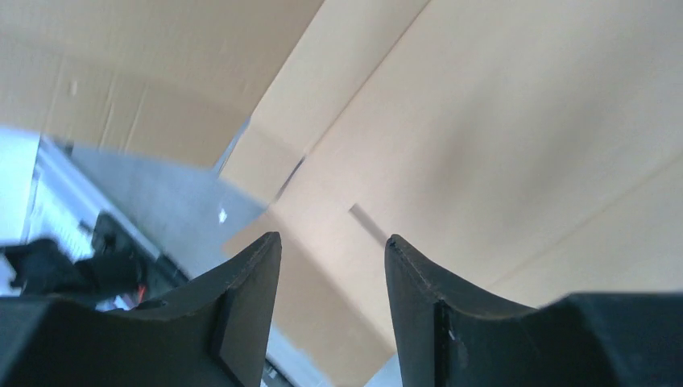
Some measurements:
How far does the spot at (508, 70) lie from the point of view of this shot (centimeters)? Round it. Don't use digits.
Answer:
twenty-five centimetres
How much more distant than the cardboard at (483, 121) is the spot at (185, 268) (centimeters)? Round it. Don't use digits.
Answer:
eighteen centimetres
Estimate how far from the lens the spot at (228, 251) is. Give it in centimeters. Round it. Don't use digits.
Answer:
thirty-nine centimetres
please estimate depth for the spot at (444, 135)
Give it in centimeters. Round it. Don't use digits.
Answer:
twenty-seven centimetres
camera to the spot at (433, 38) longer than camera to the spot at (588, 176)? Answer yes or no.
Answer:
yes
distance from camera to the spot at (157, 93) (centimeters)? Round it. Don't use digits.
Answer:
twenty-five centimetres
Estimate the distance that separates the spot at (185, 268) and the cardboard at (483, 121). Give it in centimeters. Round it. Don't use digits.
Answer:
thirty-eight centimetres
